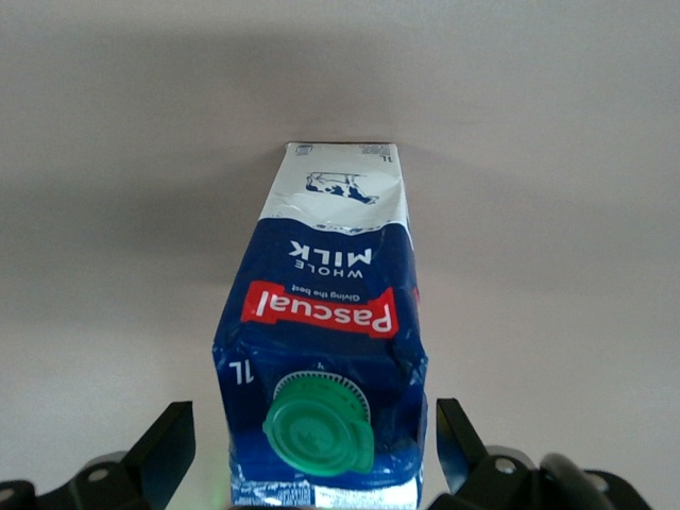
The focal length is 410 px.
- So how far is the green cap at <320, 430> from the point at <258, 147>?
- 8.3 in
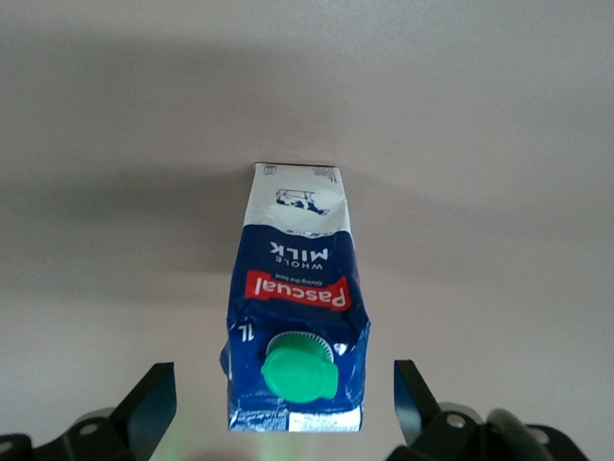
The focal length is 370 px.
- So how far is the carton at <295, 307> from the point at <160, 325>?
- 11.2 in
